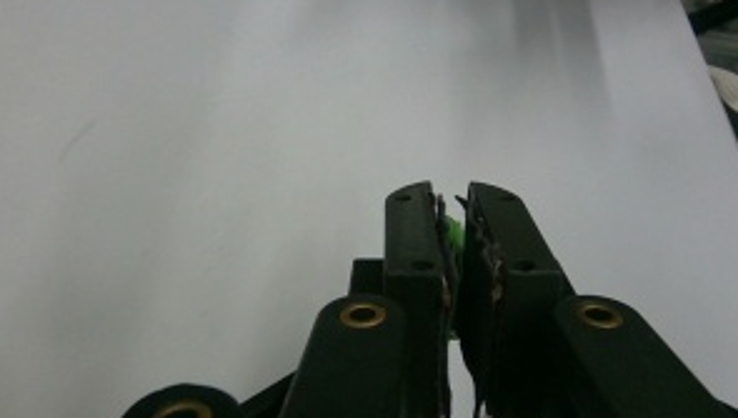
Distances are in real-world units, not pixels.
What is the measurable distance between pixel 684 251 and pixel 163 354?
176 millimetres

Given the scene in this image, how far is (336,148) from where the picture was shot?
200 mm

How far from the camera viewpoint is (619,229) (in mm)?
191

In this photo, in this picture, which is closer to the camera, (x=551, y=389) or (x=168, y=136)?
(x=551, y=389)

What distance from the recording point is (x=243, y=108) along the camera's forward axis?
207 mm

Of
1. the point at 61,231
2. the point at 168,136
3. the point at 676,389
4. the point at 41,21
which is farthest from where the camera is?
the point at 41,21

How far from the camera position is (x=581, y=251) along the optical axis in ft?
0.61

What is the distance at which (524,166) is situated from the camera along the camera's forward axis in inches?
8.02

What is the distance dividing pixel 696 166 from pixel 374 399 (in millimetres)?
206

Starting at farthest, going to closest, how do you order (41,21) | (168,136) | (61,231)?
(41,21) → (168,136) → (61,231)

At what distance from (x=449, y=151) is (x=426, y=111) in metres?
0.02

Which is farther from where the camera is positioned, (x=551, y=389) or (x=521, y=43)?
(x=521, y=43)

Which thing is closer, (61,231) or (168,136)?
(61,231)

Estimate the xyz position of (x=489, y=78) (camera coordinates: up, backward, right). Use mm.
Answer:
(55, -228, 51)

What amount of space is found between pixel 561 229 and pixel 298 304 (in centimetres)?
9.5

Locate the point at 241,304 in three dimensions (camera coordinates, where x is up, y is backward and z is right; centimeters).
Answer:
(-2.8, -16.4, -3.8)

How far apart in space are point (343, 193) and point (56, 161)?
0.10 m

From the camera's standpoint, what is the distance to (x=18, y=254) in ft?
0.55

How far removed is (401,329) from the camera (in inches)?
2.67

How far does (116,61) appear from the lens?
0.21 meters

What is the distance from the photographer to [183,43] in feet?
0.73

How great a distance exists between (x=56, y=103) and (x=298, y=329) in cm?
12.3

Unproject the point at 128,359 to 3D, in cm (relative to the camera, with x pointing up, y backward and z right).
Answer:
(-4.2, -15.3, -6.6)
